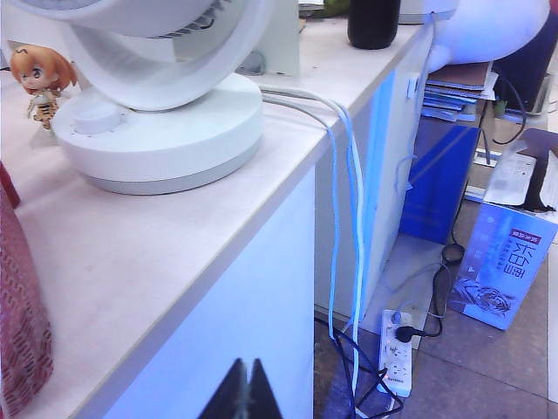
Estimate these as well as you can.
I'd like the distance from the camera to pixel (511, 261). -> 978 mm.
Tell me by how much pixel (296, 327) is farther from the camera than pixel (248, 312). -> 187 mm.
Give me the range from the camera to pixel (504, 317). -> 1083 mm.
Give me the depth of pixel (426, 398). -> 967 mm.
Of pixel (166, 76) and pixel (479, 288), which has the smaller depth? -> Pixel (166, 76).
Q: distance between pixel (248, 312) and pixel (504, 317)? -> 946 mm.
